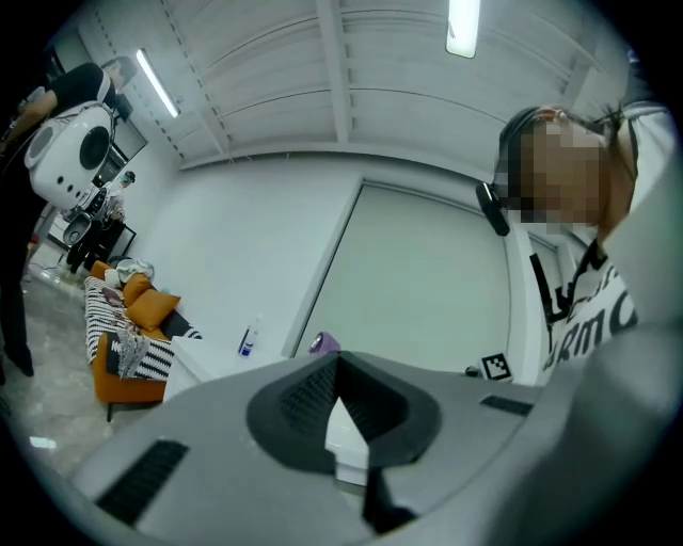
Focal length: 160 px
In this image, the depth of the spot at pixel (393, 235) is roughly 1.291 m.
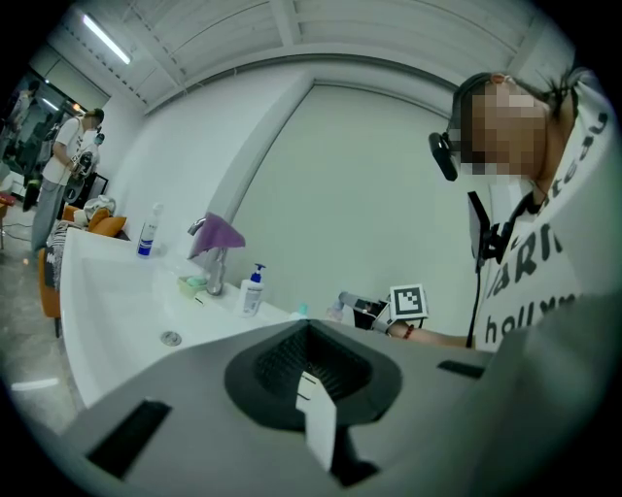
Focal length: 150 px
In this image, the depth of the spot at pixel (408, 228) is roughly 0.643 m.
